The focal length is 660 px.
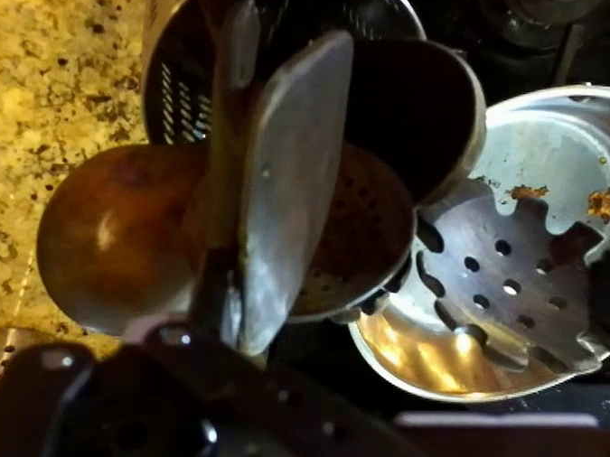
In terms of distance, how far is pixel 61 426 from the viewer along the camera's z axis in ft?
0.302

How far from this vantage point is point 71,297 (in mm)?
255

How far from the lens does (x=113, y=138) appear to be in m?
0.452

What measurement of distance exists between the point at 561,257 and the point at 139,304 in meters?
0.168

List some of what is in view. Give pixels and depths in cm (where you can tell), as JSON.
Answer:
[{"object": "slotted turner", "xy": [509, 278], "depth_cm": 26.5}, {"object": "grey spatula", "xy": [296, 192]}]

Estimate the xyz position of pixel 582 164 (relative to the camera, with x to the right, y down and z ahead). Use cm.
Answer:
(20.8, -4.8, 50.2)

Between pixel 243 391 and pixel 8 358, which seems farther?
pixel 8 358

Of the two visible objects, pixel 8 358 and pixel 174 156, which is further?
pixel 8 358

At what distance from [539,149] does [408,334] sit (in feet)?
0.553

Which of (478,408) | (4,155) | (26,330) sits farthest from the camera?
(478,408)

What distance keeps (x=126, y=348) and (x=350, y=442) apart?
0.168 feet

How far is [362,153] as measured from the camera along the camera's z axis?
0.261 metres

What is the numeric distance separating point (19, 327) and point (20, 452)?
46.9cm

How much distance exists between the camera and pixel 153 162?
0.826 feet

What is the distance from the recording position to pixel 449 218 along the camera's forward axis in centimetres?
27.0

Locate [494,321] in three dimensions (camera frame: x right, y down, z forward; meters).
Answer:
(0.071, 0.035, 0.249)

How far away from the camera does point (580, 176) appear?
509 millimetres

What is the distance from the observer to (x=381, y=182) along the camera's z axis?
9.87 inches
